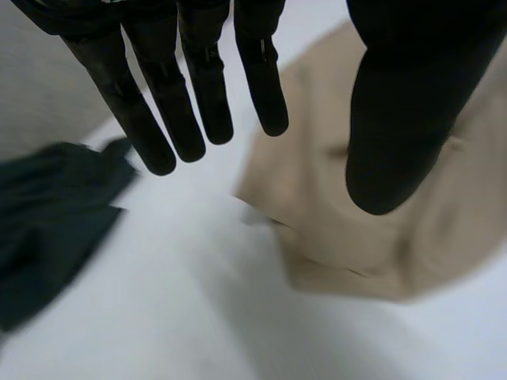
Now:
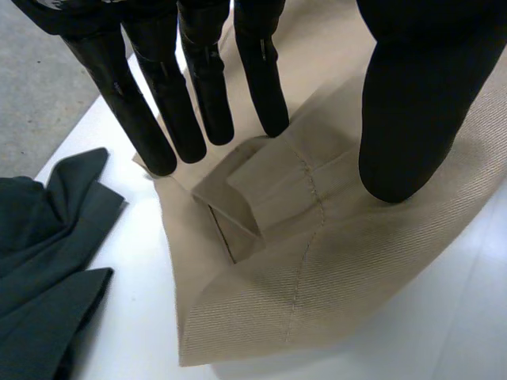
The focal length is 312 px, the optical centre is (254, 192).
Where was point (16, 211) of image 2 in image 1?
[77, 164]
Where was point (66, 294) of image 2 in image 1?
[97, 215]
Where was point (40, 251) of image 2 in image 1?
[85, 190]
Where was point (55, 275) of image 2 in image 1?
[91, 205]
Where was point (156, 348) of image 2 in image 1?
[135, 248]
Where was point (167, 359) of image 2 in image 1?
[139, 253]
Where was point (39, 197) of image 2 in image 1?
[91, 159]
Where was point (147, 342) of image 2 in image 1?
[132, 245]
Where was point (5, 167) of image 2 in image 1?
[65, 128]
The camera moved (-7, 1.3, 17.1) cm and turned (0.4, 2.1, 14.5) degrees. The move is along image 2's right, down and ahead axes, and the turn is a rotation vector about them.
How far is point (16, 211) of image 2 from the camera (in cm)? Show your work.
In image 1: (77, 164)
Lens distortion: small
Without the rotation = (77, 164) rotated by (-0.4, -2.1, -14.5) degrees = (61, 213)
Parallax in x = 61 - 16 = 45 px
Pixels from centre = 61 - 254 = -193 px
Depth = (focal length · move right - pixels from centre · move ahead) / parallax = (312 · (-7) - (-193) · 17.1) / 45 = (-2184 - (-3300.3)) / 45 = 1116.3 / 45 = 24.8 cm
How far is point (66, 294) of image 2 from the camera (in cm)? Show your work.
In image 1: (97, 215)
Lens distortion: small
Without the rotation = (97, 215) rotated by (-0.4, -2.1, -14.5) degrees = (94, 258)
Parallax in y = 258 - 294 = -36 px
Pixels from centre = 258 - 192 = 66 px
Depth = (focal length · move down - pixels from centre · move ahead) / parallax = (312 · 1.3 - 66 · 17.1) / (-36) = (405.6 - 1128.6) / (-36) = -723 / (-36) = 20.1 cm
